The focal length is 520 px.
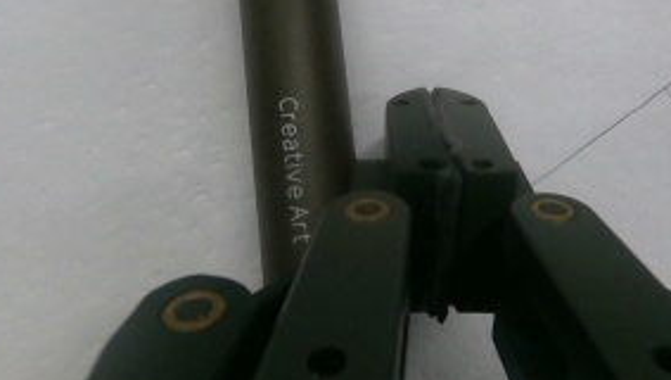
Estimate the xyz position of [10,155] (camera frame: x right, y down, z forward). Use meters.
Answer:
(-0.062, -0.007, 0.106)

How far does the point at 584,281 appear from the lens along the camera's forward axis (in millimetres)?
60

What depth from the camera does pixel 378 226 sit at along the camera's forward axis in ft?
0.235

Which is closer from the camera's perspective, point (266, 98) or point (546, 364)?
point (546, 364)

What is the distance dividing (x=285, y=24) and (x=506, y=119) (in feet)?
0.167

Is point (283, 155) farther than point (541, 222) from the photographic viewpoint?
Yes

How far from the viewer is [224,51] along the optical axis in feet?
0.358

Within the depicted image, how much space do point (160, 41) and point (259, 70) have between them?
0.087 feet

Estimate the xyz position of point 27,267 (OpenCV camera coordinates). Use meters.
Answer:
(-0.058, 0.015, 0.105)

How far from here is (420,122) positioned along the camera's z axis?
0.294ft

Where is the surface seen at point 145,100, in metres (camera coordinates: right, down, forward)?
(-0.038, -0.018, 0.108)

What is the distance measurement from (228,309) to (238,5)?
7.1 centimetres

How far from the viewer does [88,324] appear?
0.342 ft

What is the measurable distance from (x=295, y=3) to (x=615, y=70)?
7.4 cm

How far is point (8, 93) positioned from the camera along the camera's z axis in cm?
10.7

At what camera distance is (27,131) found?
0.350 feet

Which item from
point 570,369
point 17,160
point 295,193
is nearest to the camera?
point 570,369

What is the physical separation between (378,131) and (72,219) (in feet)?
0.204

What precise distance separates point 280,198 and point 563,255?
0.147 ft

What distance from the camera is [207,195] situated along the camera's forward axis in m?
0.107

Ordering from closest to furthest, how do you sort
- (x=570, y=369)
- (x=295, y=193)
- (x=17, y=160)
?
(x=570, y=369)
(x=295, y=193)
(x=17, y=160)

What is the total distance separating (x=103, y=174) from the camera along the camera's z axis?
0.350ft

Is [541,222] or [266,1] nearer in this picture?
[541,222]
